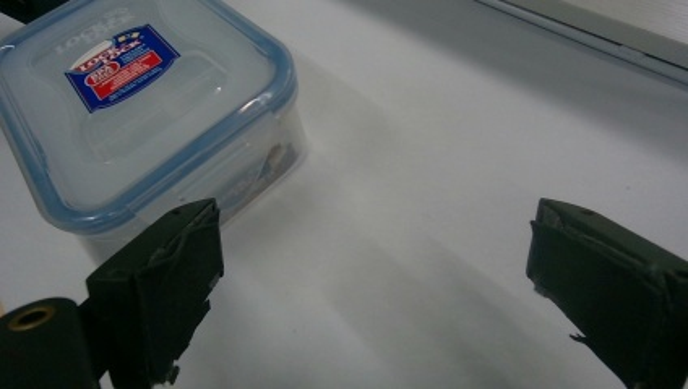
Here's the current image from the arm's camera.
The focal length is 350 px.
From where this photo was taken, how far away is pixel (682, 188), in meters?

0.132 m

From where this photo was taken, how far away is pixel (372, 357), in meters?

0.120 m

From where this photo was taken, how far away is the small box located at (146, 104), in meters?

0.118 m

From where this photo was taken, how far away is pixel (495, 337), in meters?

0.117 m

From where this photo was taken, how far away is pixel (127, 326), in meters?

0.060 m

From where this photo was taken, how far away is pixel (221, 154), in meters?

0.111 m

